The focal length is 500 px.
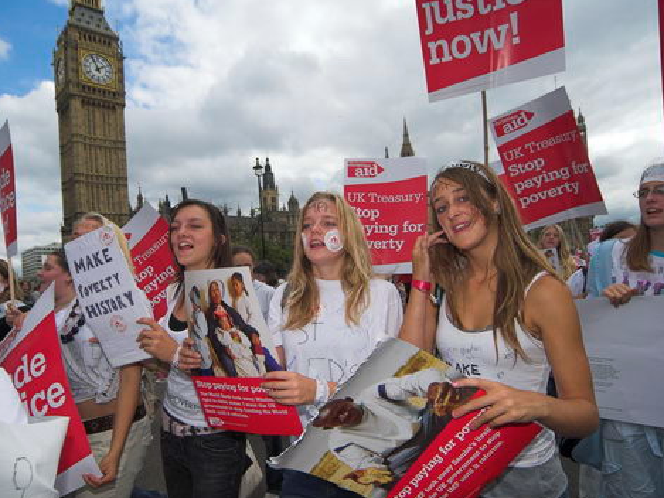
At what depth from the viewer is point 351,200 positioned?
15.8ft

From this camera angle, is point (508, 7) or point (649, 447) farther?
point (508, 7)

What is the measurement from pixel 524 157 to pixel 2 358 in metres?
4.18

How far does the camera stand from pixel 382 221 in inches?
192

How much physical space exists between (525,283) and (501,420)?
66 centimetres

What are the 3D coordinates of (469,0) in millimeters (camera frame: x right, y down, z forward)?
(1006, -1830, 3800)

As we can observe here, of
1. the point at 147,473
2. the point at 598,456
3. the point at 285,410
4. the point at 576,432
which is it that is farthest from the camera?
the point at 147,473

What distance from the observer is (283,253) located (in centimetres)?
5912

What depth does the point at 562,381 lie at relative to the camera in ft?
5.76

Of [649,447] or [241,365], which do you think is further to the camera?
[649,447]

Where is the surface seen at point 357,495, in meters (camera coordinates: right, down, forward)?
(0.11, 1.08, 2.18)

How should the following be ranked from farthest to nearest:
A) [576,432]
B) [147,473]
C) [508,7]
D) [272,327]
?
[147,473] > [508,7] > [272,327] > [576,432]

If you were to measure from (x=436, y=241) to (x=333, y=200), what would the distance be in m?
0.58

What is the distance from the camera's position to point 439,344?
2.09 meters

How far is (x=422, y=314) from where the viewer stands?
2.18 metres

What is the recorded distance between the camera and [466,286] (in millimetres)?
2191

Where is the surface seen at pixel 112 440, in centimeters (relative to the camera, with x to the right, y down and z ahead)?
(-108, 94, 237)

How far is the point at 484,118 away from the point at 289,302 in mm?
2165

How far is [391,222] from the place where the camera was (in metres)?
4.88

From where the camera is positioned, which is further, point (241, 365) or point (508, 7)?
point (508, 7)

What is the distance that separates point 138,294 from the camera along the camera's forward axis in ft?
7.79

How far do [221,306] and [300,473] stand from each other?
84 centimetres

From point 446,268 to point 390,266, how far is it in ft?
8.13
